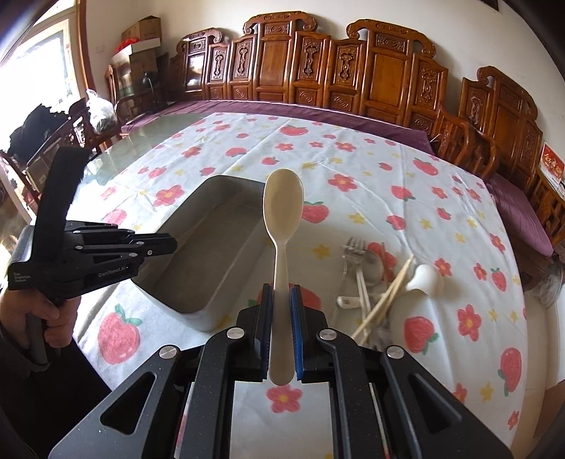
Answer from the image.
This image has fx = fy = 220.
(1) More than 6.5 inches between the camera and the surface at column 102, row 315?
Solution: Yep.
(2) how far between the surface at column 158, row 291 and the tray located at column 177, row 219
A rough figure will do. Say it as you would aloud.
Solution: Four inches.
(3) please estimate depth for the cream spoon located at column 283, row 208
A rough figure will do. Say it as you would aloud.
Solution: Six inches.
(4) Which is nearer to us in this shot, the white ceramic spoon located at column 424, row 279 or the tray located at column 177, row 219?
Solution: The white ceramic spoon.
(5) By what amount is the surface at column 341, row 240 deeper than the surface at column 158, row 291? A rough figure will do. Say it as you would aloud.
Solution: Two inches.
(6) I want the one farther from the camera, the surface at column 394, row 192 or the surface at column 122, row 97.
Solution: The surface at column 122, row 97.
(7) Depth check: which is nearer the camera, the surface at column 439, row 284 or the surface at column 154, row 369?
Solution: The surface at column 154, row 369.
